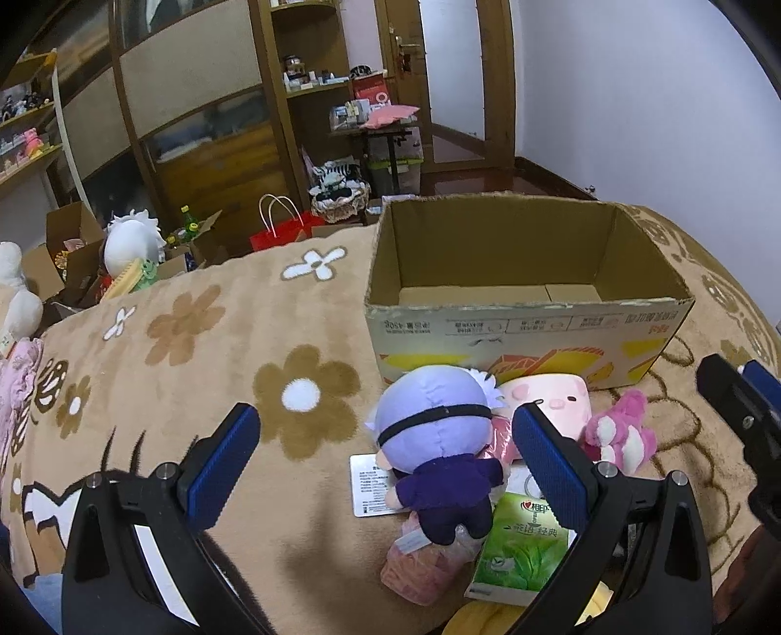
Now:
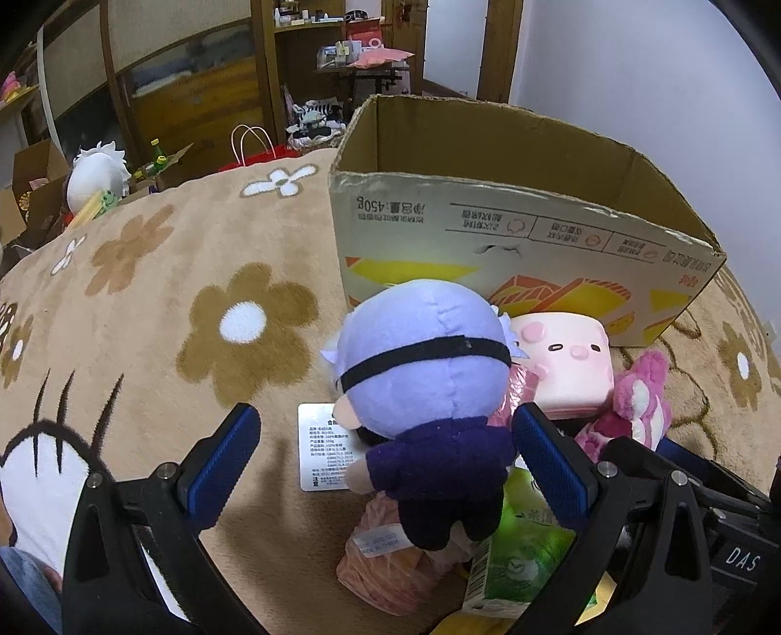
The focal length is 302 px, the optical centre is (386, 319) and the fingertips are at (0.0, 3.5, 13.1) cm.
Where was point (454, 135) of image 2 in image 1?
[457, 227]
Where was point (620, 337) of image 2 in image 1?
[606, 381]
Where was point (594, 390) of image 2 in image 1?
[570, 429]
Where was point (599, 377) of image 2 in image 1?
[574, 419]
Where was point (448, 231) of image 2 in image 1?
[448, 335]
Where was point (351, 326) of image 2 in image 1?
[382, 404]
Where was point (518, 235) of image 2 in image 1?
[497, 332]
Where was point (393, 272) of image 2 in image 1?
[412, 362]
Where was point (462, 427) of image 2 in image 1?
[451, 461]
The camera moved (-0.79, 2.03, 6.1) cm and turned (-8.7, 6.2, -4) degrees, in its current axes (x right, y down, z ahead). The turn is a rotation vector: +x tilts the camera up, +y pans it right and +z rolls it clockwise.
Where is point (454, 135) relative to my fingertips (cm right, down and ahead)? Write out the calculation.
Same point in image 1: (457, 227)
Lens distortion: too large to triangulate
Depth ~ 20.3 cm
Right of the camera ~ 5.4 cm
Down from the camera ~ -14.6 cm
Offset = (right, down, depth) - fingertips = (5.4, -14.6, 20.3) - (0.0, 3.5, 13.1) = (5.4, -18.1, 7.2) cm
Between the fingers? no
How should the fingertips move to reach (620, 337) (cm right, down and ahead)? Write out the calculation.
Same point in image 1: (606, 381)
Lens distortion: too large to triangulate
Depth ~ 17.3 cm
Right of the camera ~ 17.2 cm
Down from the camera ~ 1.4 cm
Offset = (right, down, depth) - fingertips = (17.2, 1.4, 17.3) - (0.0, 3.5, 13.1) = (17.2, -2.1, 4.2) cm
Between the fingers? no
